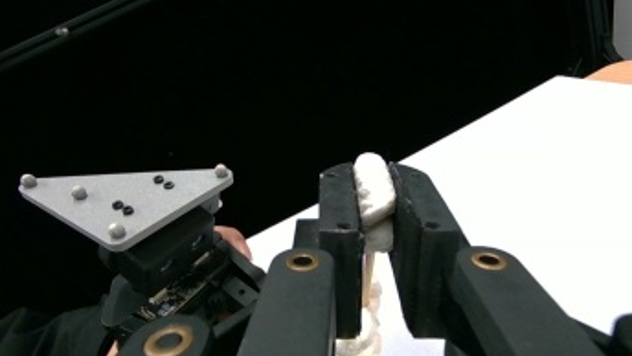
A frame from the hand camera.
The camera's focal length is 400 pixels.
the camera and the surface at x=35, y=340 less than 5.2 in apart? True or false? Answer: false
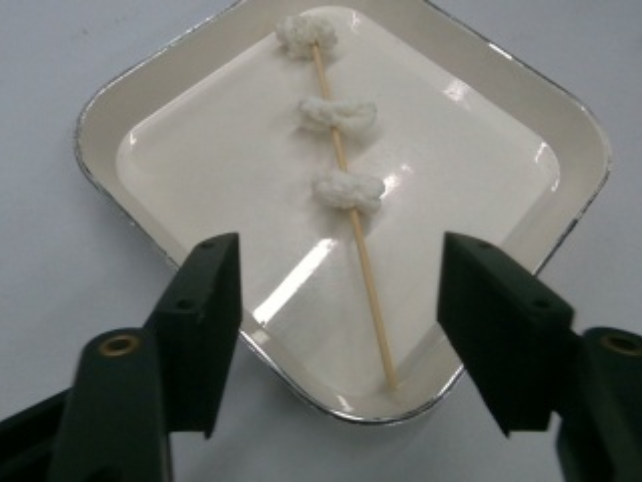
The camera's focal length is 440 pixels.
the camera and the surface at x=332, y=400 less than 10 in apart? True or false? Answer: true
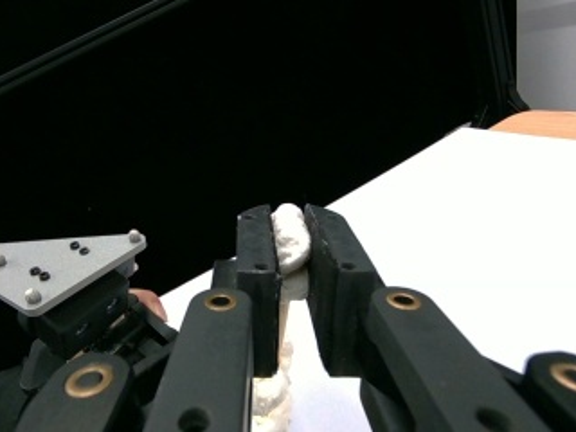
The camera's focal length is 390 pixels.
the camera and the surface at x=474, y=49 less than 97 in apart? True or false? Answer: true
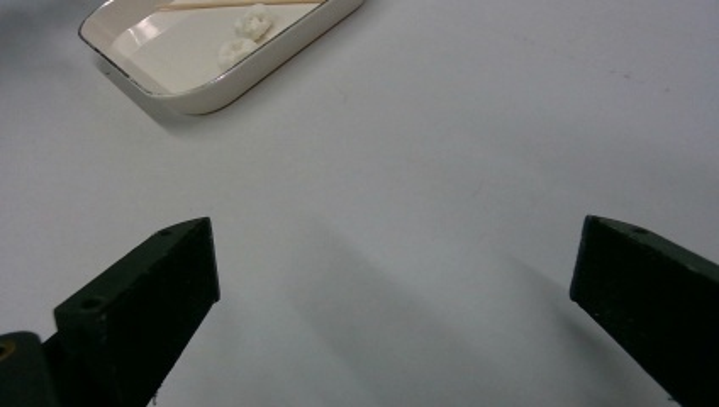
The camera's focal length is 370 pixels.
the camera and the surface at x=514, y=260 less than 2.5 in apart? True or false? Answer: false
